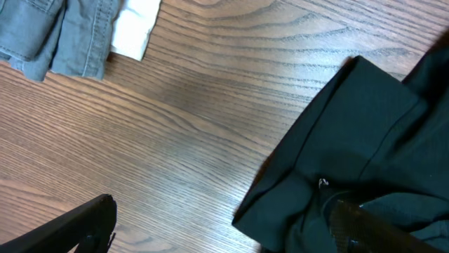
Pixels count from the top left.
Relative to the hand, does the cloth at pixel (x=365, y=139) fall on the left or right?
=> right
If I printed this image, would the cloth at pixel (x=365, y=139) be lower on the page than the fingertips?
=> no
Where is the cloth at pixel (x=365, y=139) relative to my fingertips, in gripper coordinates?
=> right 12.7 centimetres, down 2.8 centimetres, forward 10.8 centimetres
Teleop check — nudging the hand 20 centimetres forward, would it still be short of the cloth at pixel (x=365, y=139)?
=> no
